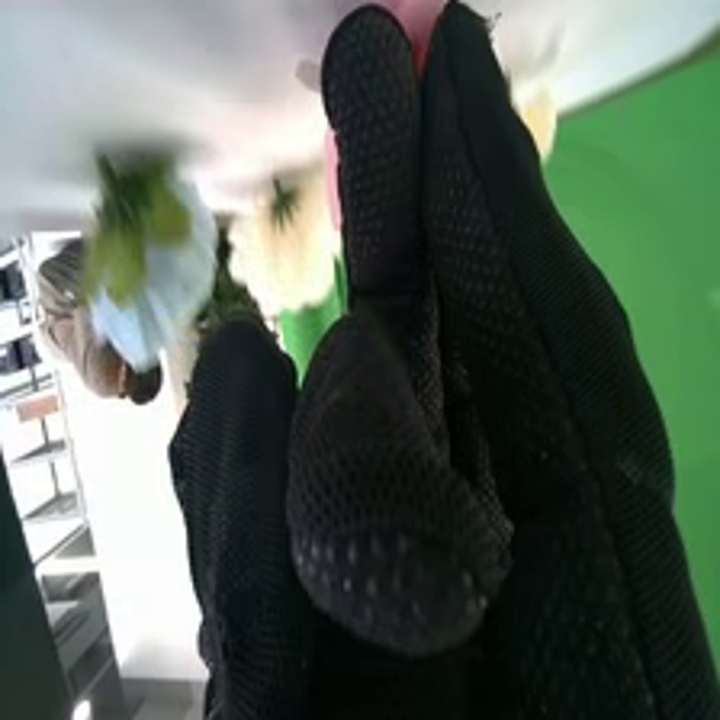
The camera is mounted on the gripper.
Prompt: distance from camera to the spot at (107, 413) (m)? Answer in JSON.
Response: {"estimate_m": 2.64}

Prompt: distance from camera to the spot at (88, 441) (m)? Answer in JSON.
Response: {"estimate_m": 2.71}

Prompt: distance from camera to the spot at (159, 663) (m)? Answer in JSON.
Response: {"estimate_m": 2.81}

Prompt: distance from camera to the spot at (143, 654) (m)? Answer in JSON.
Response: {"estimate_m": 2.84}

